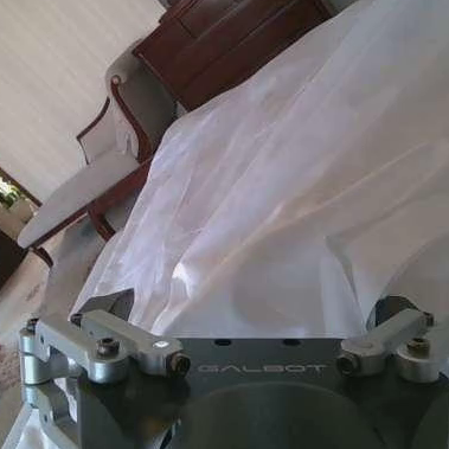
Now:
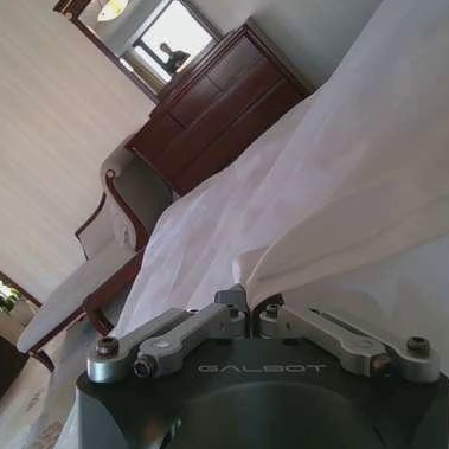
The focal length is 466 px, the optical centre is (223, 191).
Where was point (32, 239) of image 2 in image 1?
[33, 139]
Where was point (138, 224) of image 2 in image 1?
[141, 134]
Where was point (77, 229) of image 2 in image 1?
[79, 133]
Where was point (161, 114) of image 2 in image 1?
[171, 21]
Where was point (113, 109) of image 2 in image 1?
[120, 10]
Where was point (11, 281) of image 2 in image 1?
[11, 178]
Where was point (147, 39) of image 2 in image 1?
out of view
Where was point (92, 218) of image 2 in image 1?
[95, 123]
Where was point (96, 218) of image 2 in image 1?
[98, 124]
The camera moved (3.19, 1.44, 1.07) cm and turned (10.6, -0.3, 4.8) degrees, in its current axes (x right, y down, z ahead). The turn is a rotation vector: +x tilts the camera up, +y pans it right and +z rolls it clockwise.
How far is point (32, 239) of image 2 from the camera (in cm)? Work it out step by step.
Match in image 1: (33, 139)
Lens distortion: small
With the camera's turn undone = (33, 139) rotated by (-10.6, 0.3, -4.8) degrees = (36, 241)
Shift in x = 36 - 32 = 4 px, too small to triangulate
Depth by eye ~ 404.4 cm
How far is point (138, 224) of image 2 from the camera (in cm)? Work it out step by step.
Match in image 1: (141, 134)
Lens distortion: small
With the camera's turn undone = (141, 134) rotated by (-10.6, 0.3, -4.8) degrees = (143, 227)
Shift in x = 143 - 138 = 5 px, too small to triangulate
Depth by eye ~ 306.1 cm
